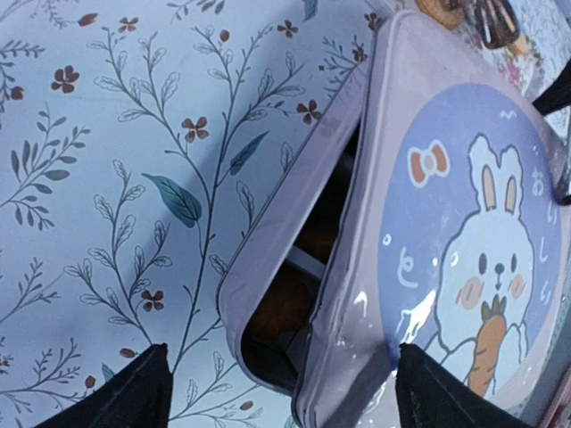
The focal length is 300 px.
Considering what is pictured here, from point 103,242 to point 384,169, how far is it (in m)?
0.127

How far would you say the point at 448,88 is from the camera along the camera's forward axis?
11.0cm

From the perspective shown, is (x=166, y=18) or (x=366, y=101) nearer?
(x=366, y=101)

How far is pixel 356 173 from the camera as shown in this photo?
0.097m

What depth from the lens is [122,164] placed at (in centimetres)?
13.2

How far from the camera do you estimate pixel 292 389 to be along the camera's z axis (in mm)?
99

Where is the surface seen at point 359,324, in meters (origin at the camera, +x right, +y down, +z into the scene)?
(0.024, 0.036, 0.090)

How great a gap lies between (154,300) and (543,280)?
0.222 m

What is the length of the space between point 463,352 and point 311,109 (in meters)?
0.145

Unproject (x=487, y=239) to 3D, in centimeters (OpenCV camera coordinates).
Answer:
(9.2, 1.3, 11.5)

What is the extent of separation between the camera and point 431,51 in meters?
0.106

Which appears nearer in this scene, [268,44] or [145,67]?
[145,67]

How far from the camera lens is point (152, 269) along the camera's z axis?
0.135 meters

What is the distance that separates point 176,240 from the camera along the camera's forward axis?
13.9 centimetres

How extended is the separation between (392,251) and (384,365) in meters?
0.041

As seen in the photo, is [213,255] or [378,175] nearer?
[378,175]

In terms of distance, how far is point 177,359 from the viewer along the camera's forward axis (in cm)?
13.7
